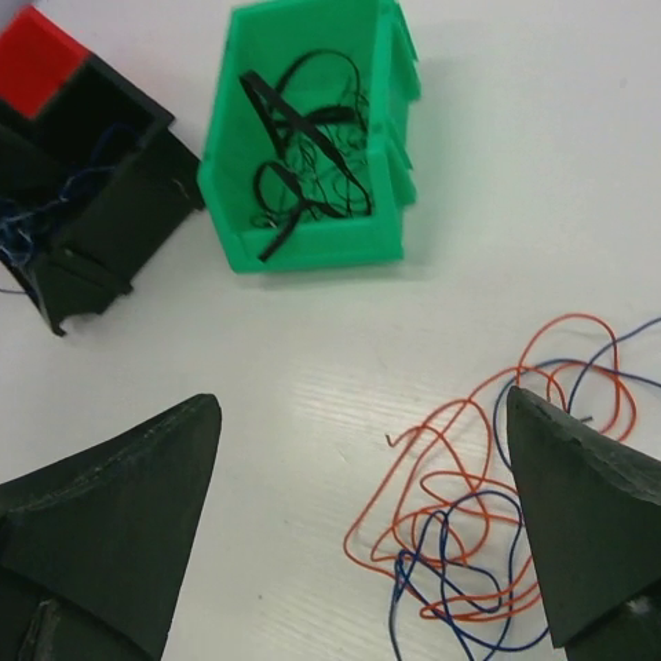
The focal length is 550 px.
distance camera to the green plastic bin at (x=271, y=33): 37.4 centimeters
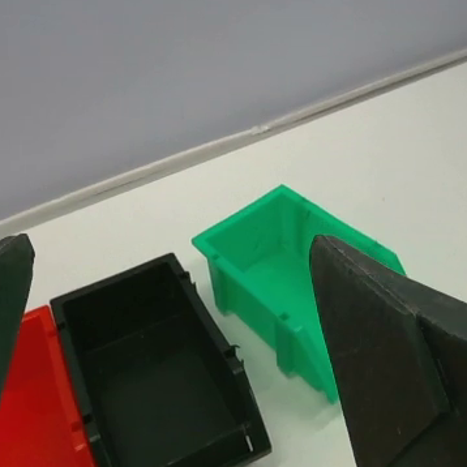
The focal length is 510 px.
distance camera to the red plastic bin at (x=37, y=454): 41.2 centimeters
